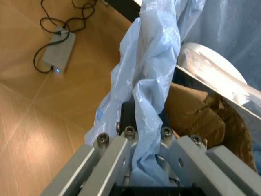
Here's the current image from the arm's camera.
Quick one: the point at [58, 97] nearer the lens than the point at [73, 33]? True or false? true
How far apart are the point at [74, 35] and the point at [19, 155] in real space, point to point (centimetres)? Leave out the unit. 68.6
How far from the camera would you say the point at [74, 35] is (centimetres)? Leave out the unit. 101.6
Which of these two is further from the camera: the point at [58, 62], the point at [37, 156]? point at [58, 62]
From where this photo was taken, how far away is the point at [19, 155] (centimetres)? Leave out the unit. 69.7
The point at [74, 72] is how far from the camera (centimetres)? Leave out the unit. 96.5
